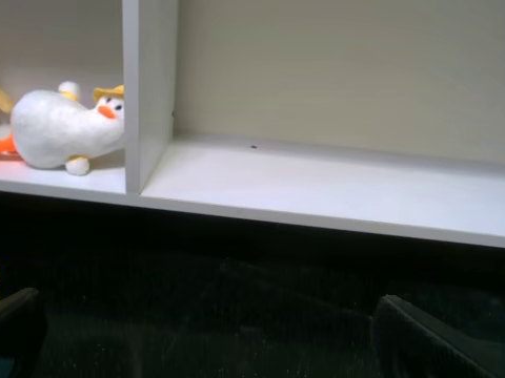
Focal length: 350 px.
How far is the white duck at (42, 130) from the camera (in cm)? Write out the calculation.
Physical span: about 7.4 cm
Opposite edges: (40, 167), (46, 90)
Span in pixels = sqrt((46 - 40)^2 + (167 - 90)^2) = 77 px
Depth = focal length * physical span / span in pixels = 350 * 7.4 / 77 = 33.6 cm
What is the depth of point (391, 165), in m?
0.443
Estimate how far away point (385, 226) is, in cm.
31.0
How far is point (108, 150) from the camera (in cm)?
32.6
